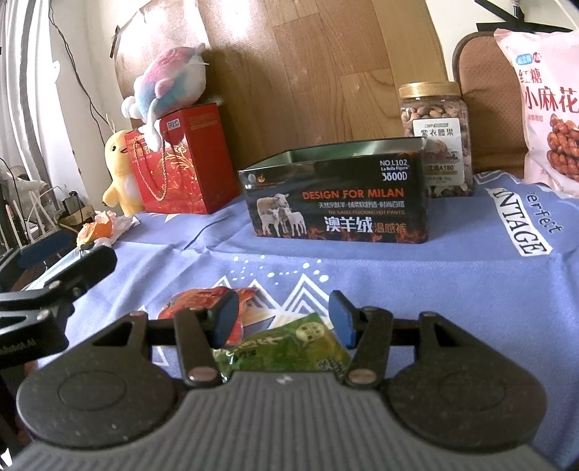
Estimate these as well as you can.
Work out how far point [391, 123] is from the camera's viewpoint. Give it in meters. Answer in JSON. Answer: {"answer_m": 0.385}
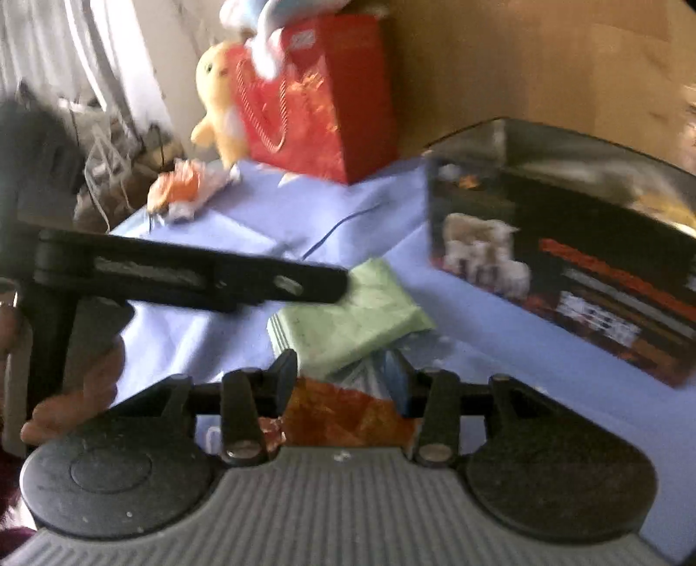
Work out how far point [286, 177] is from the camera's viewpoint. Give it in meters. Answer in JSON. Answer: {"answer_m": 0.389}
